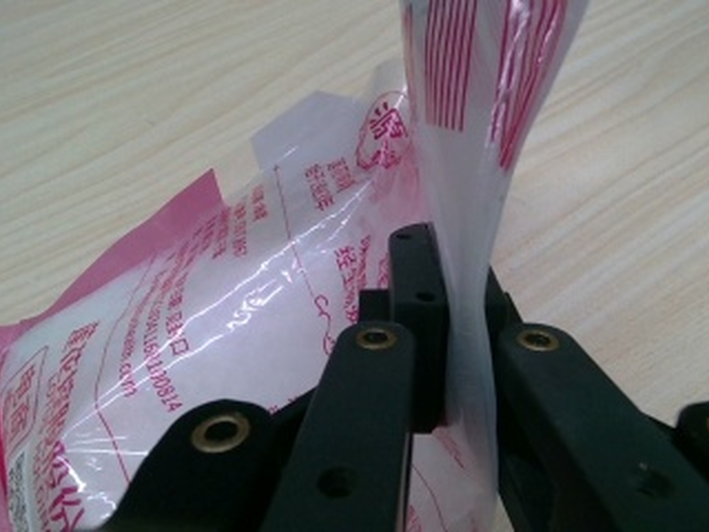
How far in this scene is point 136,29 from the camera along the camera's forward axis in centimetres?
25.3

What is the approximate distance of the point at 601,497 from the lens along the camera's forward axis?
4.6cm

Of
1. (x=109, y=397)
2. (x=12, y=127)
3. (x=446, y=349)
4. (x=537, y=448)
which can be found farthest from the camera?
(x=12, y=127)

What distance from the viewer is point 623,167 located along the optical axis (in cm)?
16.6

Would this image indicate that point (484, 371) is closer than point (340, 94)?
Yes

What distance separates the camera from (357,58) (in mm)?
217

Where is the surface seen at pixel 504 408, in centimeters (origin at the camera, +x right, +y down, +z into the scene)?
(2.4, 2.3, 7.4)

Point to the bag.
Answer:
(202, 333)

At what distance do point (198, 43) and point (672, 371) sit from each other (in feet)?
0.80

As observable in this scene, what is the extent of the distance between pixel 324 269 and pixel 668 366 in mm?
105

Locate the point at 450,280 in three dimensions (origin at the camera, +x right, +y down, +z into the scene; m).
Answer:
(0.017, 0.003, 0.085)

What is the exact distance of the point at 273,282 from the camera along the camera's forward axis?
151 mm

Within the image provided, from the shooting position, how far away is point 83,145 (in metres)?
0.21

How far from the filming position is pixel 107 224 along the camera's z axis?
188mm

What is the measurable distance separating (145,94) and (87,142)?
3.4cm

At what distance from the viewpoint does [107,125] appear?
0.22 meters

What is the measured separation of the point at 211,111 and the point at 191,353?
117 mm

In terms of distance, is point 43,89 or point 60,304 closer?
point 60,304
